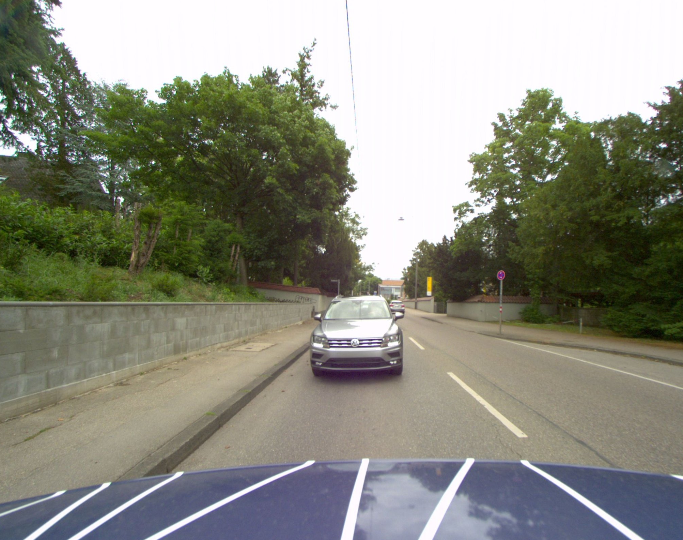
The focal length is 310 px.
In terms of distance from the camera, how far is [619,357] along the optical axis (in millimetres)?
8769

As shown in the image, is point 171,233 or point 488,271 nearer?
point 171,233

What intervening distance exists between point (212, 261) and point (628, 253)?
1792 centimetres

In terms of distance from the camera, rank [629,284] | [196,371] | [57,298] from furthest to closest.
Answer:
[629,284]
[196,371]
[57,298]

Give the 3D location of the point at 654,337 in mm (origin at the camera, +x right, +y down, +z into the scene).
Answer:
(13196, 2799, 11786)

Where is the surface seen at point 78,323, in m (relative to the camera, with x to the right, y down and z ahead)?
(-3.53, 0.74, 4.46)

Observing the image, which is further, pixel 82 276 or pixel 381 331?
pixel 82 276

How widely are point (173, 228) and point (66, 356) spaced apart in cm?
801

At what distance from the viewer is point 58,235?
850cm

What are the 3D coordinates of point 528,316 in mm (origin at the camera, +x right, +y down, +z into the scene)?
(13495, 3304, 20984)

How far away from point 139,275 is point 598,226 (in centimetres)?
1891

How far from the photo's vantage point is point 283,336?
12.5 metres

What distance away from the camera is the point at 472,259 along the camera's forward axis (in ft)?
83.4

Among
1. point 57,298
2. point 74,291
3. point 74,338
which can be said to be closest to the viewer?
point 74,338

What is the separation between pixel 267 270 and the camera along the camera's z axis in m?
21.0

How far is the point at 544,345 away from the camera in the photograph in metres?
11.0

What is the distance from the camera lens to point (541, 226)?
13.2m

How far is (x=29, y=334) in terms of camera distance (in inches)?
151

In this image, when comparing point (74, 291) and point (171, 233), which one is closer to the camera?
point (74, 291)

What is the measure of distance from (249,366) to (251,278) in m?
18.0

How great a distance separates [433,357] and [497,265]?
20028 mm

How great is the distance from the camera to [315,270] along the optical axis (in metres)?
26.9

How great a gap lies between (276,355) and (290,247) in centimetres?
1203
